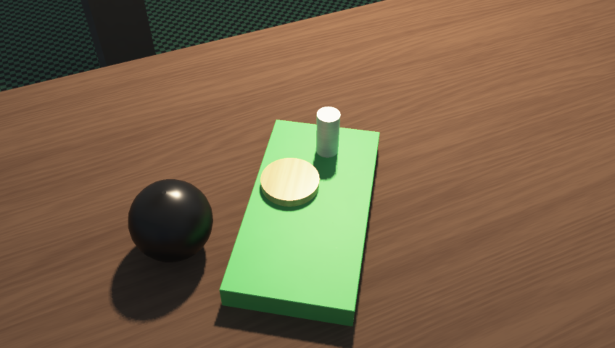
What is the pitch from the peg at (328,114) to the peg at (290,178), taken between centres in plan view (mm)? 56
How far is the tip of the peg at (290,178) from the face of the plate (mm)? 8
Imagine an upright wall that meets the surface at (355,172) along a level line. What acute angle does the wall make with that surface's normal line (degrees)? 0
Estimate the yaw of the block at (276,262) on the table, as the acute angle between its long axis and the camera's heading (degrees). 10
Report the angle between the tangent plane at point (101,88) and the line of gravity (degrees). 90
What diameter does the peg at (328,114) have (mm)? 21
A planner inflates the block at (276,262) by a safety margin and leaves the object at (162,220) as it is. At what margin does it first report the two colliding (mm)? 21
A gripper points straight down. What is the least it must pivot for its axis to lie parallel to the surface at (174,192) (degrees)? 78
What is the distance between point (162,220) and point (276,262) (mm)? 93
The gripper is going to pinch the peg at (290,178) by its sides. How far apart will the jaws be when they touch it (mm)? 51
